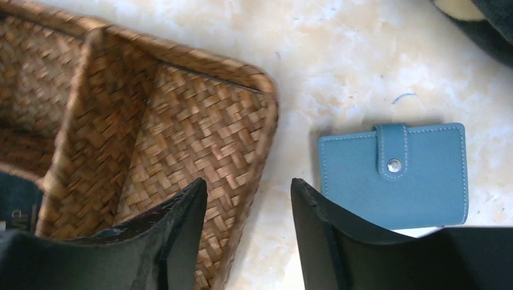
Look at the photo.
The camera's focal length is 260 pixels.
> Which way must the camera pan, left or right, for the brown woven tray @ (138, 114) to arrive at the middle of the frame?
left
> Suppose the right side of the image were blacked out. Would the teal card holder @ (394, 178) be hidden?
yes
